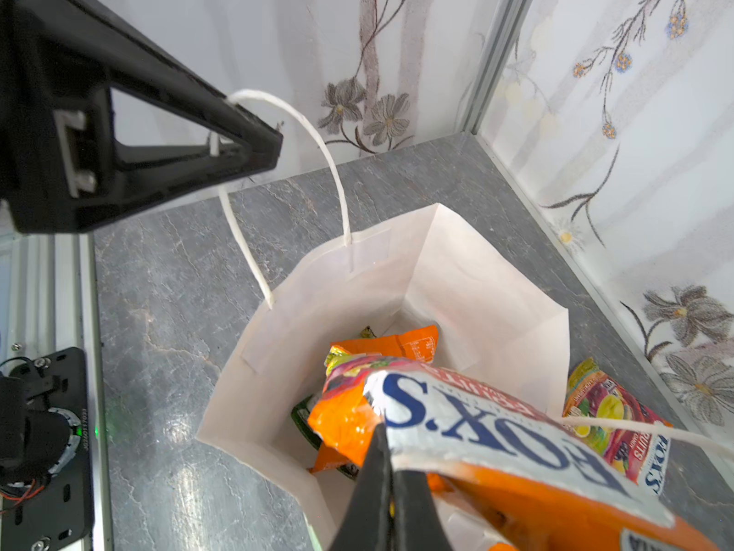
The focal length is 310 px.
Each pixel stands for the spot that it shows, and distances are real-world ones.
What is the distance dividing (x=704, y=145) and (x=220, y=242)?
0.67 m

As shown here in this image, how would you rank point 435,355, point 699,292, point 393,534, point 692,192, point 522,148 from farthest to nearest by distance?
point 522,148, point 699,292, point 692,192, point 435,355, point 393,534

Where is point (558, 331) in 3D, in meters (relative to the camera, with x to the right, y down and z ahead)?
(0.121, 0.033, 0.188)

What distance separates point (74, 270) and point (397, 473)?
580 millimetres

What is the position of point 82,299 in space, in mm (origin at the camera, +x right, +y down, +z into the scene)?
(-389, 30, 454)

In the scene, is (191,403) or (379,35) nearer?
(191,403)

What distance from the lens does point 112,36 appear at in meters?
0.09

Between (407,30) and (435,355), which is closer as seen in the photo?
(435,355)

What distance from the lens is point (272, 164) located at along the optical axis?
0.480ft

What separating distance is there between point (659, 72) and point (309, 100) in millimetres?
484

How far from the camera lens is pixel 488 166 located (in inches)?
24.94

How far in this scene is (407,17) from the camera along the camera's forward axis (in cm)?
46.2

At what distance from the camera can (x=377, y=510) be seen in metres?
0.07

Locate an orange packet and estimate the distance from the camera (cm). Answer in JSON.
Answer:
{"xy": [397, 344], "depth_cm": 30.7}

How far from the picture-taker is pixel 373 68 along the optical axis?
19.88 inches

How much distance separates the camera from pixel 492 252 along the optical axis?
21.3 cm

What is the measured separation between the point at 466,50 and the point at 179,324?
0.63m

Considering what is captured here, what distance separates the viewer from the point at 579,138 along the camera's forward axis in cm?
48.3
